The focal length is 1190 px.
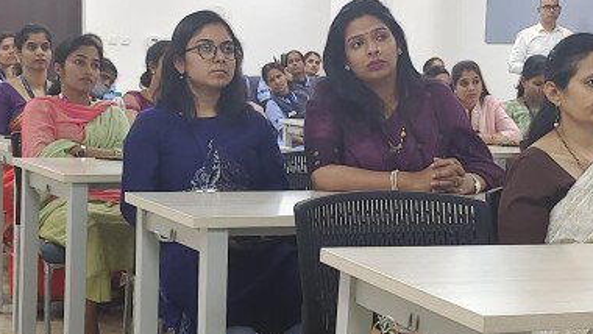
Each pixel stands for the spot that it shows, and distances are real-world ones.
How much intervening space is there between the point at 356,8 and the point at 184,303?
37.3 inches

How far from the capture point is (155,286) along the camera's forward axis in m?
2.96

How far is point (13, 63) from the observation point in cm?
672

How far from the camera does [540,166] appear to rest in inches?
103

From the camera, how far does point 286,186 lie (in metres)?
3.41

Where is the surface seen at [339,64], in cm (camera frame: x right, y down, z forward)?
(12, -29, 337)

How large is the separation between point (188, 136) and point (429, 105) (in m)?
0.70

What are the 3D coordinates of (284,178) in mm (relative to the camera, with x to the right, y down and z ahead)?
(-33, 33, 3373)

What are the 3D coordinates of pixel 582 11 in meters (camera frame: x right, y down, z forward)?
(2.46, -1.34, 10.20)

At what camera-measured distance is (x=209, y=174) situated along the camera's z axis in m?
3.27

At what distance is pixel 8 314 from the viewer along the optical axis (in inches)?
197

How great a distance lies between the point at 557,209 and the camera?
2.58 meters

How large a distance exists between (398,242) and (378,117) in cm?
89

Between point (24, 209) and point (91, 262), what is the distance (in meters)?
0.28

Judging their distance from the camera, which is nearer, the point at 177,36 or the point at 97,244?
the point at 177,36

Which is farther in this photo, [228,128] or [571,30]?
[571,30]

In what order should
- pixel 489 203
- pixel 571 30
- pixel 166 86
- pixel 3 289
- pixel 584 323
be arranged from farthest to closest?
pixel 571 30 > pixel 3 289 > pixel 166 86 > pixel 489 203 > pixel 584 323

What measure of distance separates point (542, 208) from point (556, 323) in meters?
0.96

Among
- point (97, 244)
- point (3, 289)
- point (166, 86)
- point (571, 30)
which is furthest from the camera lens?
point (571, 30)

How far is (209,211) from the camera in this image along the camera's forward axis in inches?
106

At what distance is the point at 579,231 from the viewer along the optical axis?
2.53m

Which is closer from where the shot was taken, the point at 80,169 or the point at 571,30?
the point at 80,169

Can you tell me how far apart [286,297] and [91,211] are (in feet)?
3.60
